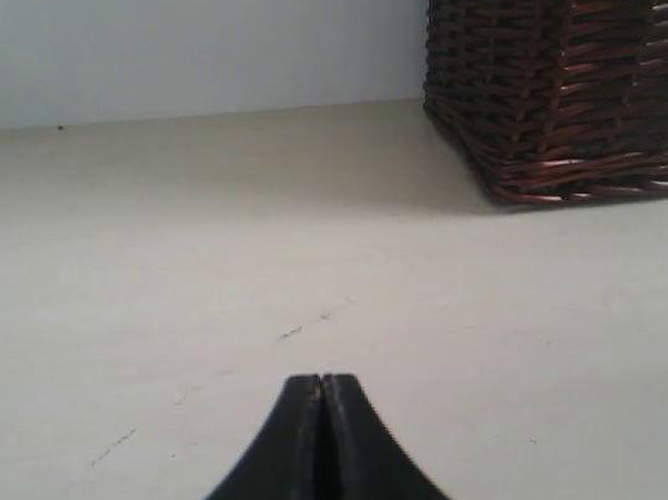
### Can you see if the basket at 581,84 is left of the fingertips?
no

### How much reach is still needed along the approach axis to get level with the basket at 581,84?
13 in

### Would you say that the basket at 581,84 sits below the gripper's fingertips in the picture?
no

